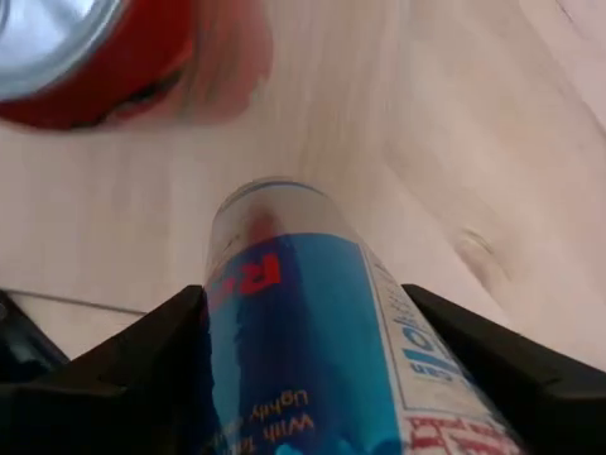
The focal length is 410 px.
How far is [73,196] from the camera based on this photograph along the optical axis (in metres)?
0.190

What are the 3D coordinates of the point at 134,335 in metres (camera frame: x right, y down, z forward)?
(-0.031, 0.020, 0.073)

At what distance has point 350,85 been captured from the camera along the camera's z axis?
175 millimetres

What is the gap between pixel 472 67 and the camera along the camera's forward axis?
0.688ft

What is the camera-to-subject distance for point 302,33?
6.73 inches

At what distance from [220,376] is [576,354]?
0.821 feet

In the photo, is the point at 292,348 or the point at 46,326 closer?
the point at 292,348

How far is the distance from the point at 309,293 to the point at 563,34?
0.678ft

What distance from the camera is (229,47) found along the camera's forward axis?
6.85 inches

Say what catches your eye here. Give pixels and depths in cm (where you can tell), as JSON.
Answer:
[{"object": "blue canned beverage", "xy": [298, 330], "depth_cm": 6.7}, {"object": "red can", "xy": [59, 52]}]

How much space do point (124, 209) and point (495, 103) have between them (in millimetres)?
191

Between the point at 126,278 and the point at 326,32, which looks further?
the point at 126,278

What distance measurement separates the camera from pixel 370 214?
230 millimetres

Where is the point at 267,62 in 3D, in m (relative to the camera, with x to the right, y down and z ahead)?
(-0.016, -0.071, 0.175)

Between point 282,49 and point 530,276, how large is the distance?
7.05 inches

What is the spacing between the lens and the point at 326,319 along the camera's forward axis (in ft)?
0.225

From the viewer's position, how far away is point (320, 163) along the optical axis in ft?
0.600

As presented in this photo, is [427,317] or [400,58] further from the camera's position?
[400,58]
